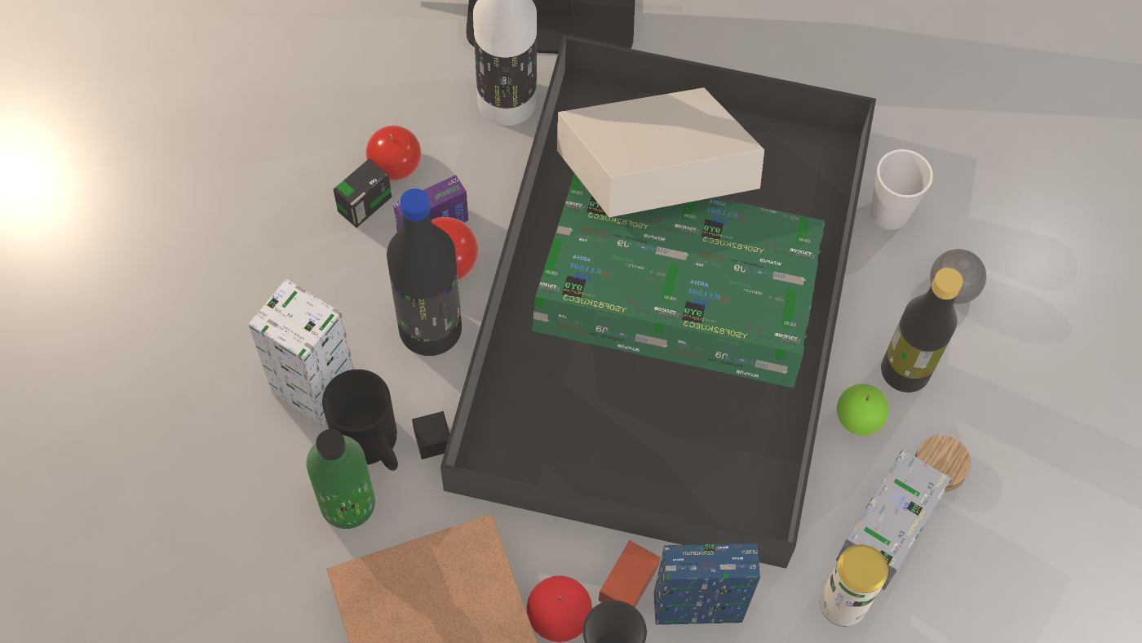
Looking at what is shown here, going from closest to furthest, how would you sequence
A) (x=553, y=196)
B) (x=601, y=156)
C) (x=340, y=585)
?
(x=340, y=585) → (x=601, y=156) → (x=553, y=196)

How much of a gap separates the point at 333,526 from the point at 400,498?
0.083 meters

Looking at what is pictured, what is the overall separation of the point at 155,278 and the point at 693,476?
69.5 cm

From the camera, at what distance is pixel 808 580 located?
6.209 feet

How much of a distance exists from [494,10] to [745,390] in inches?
21.08

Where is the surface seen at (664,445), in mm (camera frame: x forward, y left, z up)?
(1958, -109, -144)

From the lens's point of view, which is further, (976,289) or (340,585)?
(976,289)

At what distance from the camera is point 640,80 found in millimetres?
2165

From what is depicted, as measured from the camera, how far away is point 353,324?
202.2 centimetres

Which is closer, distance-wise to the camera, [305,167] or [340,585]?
[340,585]

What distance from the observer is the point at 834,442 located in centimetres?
196.7

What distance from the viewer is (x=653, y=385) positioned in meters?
1.991

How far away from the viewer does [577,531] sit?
6.274 ft

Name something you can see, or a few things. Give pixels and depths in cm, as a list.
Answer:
- bottle (340, 480): 178.8 cm

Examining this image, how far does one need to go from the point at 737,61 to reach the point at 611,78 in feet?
0.559

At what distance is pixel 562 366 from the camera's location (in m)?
2.000

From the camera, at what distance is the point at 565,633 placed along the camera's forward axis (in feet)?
5.941

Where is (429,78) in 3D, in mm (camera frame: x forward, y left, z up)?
(2180, 184, 315)
